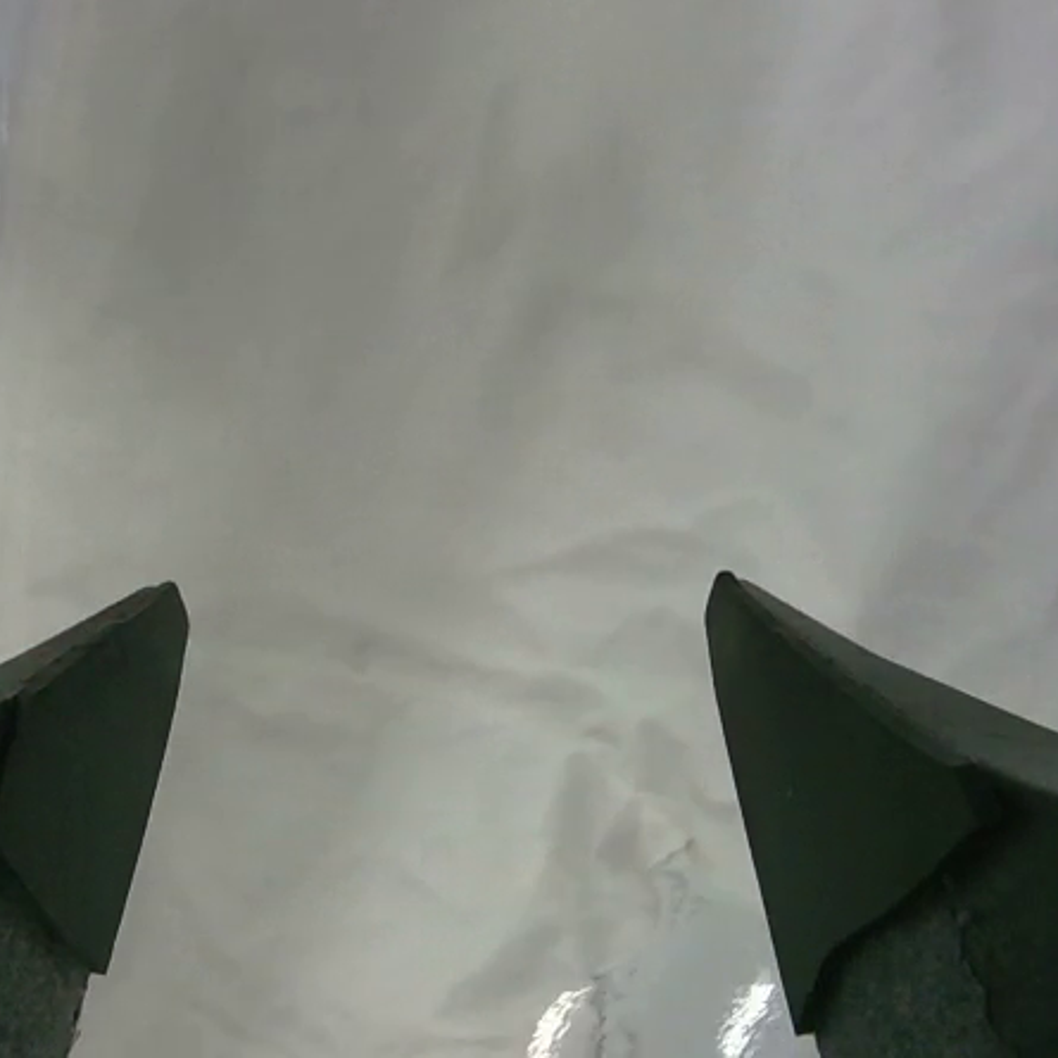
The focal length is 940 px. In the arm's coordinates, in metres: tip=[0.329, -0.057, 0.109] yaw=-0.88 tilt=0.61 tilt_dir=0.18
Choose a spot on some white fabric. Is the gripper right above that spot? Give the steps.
White fabric: at (467, 296)
Spot straight below the gripper: (323, 444)
Offset right in the picture ≈ 0.036 m
Offset up in the picture ≈ 0.035 m
Picture right, in the arm's axes = (cos(yaw), sin(yaw)) = (cos(-0.88), sin(-0.88)) = (0.637, -0.771)
Picture up, in the arm's axes = (-sin(yaw), cos(yaw)) = (0.771, 0.637)
Move = offset right · picture right + offset up · picture up = 0.036 · (0.637, -0.771) + 0.035 · (0.771, 0.637) = (0.050, -0.005) m
New position = tip + move = (0.329, -0.057) + (0.050, -0.005) = (0.379, -0.062) m
Distance to move = √(0.050² + (-0.005)²) = 0.050 m
Lined up (within 0.02 m)? 0.050 ≥ 0.02, so no
